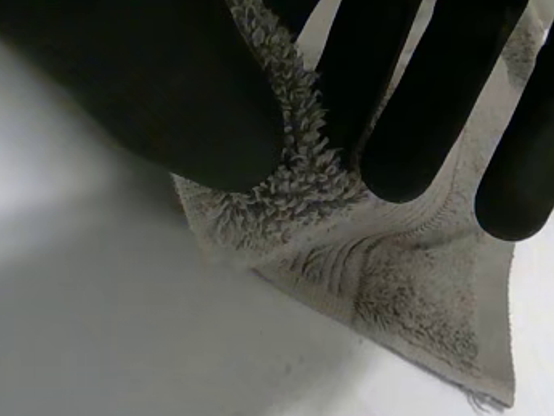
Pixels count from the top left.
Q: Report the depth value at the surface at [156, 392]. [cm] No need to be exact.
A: 16
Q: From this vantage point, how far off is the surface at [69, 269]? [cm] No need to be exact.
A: 17
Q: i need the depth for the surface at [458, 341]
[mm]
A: 227
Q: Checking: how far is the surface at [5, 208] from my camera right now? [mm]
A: 168
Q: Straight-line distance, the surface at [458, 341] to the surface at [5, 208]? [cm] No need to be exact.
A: 16
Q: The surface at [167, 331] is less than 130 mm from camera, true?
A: No.
